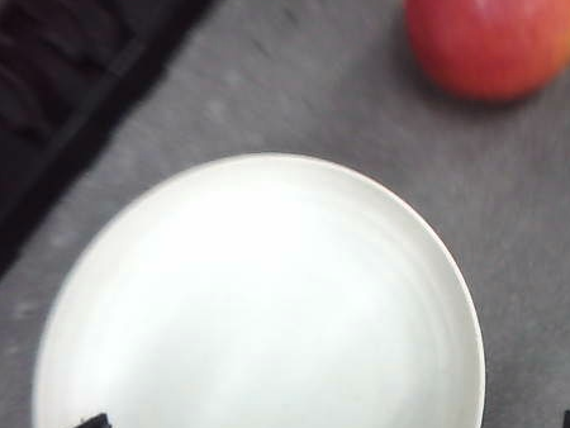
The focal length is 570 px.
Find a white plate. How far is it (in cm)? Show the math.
Position in the image: (266, 324)
Endpoints: (36, 375), (483, 375)
Apparent span = 483 - 36 = 447 px
Real span ≈ 20.4 cm
Distance from the camera = focal length * real span / apparent span = 570 * 20.4 / 447 = 26.0 cm
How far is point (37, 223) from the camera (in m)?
0.325
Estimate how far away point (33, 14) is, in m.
0.335
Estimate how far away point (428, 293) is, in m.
0.249
